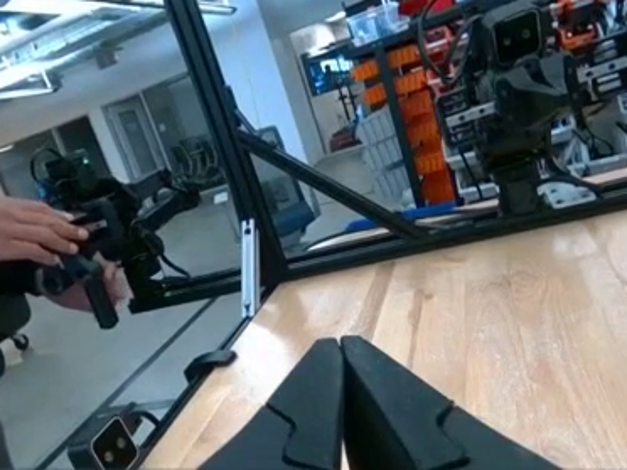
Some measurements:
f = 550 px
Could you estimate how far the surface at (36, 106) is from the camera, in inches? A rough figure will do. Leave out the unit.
202
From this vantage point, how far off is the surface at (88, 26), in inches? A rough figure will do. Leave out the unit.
195
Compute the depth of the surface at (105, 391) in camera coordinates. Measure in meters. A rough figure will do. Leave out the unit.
2.77
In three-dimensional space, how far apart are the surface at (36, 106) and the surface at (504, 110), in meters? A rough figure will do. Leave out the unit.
5.52
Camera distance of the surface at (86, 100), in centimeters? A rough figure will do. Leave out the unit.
520
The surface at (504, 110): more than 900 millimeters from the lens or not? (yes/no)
no
